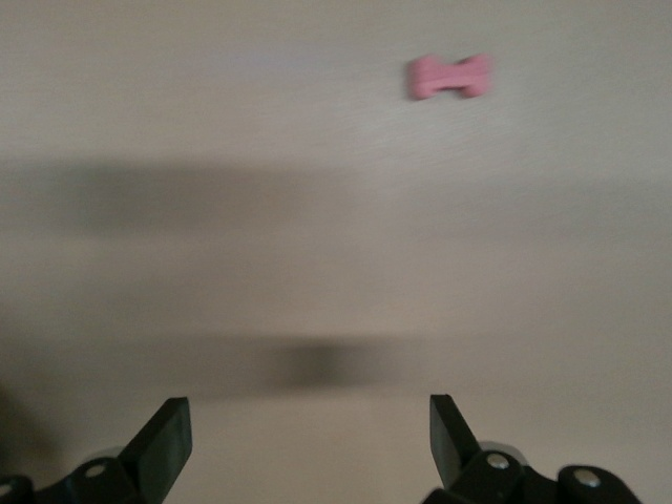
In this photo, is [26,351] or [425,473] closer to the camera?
[26,351]

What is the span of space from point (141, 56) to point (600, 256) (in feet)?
0.786

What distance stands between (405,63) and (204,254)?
0.411 ft

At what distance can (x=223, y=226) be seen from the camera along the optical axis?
18.6 cm

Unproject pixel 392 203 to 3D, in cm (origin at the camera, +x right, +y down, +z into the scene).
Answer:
(2.5, -2.4, 19.3)

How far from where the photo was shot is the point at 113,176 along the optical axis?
0.175m

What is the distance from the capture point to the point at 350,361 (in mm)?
209

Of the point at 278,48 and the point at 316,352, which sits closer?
the point at 278,48

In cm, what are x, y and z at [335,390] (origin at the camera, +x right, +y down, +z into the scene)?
(-0.2, 7.1, 21.2)

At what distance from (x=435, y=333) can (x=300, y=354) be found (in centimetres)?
7.0

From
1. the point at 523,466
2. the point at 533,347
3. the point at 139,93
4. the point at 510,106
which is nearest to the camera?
the point at 523,466

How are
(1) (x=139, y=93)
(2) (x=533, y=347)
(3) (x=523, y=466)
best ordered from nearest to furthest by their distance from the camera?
(3) (x=523, y=466), (1) (x=139, y=93), (2) (x=533, y=347)

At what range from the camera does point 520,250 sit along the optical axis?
20.7 cm

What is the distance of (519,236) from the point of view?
20.5 cm

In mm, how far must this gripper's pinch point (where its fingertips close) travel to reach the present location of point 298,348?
43

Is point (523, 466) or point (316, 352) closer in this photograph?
point (523, 466)

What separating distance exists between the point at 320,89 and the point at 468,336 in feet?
0.471

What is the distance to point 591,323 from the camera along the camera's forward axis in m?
0.223

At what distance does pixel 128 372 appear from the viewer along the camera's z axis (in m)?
0.196

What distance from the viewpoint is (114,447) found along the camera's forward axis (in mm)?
204

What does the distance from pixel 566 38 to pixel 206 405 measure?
247 mm

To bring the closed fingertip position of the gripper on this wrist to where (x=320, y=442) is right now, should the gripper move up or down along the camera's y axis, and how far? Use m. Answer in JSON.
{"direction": "down", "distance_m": 0.042}

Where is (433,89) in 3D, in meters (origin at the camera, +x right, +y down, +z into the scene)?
(0.042, -0.074, 0.182)

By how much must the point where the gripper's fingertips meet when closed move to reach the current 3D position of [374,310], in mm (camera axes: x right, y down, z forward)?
(29, -31, 41)

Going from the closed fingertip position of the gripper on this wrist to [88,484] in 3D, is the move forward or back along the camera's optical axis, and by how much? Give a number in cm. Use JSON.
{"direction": "back", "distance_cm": 6.7}

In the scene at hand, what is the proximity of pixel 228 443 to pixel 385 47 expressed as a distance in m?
0.208

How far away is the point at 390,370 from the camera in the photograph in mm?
213
